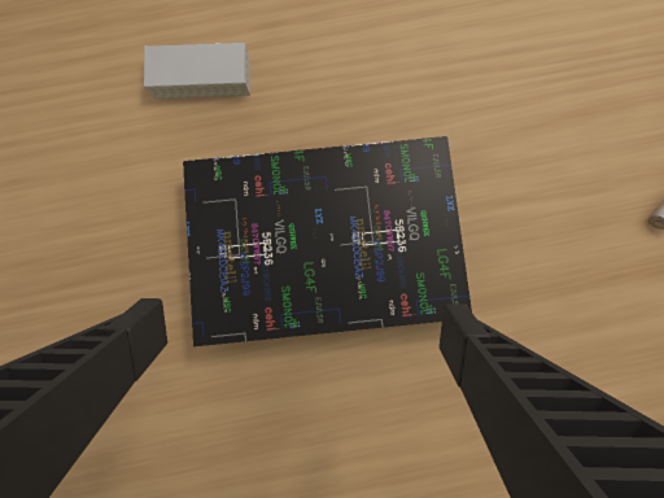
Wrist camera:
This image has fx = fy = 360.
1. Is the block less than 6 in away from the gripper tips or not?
No.
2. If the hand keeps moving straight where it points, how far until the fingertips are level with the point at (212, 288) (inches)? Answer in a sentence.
The point at (212, 288) is 3.7 in ahead.
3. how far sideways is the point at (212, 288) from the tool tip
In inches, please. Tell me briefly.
Best guess: 2.6 in left.
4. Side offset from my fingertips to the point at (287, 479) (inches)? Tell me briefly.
Probably 0.8 in left.
